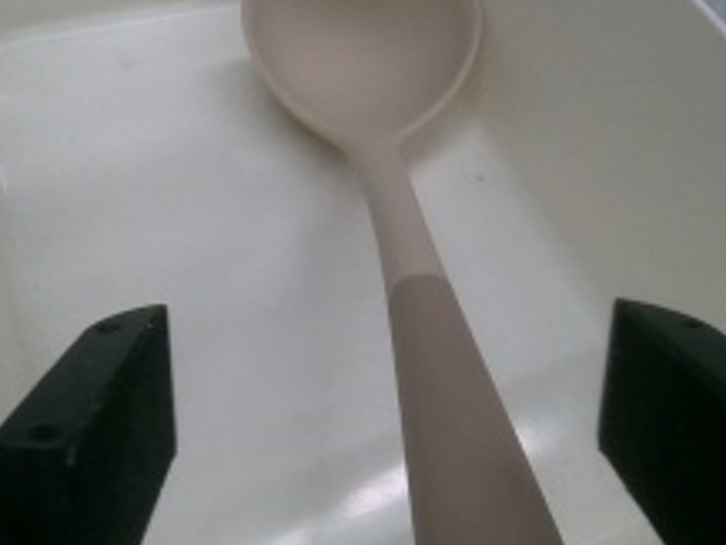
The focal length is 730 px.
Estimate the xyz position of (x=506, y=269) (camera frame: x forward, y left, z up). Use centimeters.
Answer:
(26.0, -5.0, 0.1)

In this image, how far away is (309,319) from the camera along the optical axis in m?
0.234

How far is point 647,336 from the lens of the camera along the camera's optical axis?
0.309ft

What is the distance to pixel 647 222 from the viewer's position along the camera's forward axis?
232 mm

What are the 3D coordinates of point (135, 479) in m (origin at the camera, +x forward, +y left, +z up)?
(0.084, 0.027, -0.025)

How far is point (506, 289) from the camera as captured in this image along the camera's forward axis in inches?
10.02

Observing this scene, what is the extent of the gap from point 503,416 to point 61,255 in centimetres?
16.2

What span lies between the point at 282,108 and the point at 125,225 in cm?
7.9

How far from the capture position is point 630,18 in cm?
22.3

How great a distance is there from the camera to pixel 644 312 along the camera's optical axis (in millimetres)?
99

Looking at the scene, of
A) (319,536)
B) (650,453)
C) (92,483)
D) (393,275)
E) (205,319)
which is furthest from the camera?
(205,319)

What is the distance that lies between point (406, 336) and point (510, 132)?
15.7cm

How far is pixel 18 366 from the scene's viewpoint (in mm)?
198

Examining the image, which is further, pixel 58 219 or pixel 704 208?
pixel 58 219

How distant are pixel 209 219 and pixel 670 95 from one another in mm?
148

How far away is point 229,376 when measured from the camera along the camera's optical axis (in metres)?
0.218

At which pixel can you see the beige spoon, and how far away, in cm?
(443, 362), 13.4 cm

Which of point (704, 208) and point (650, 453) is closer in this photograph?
point (650, 453)
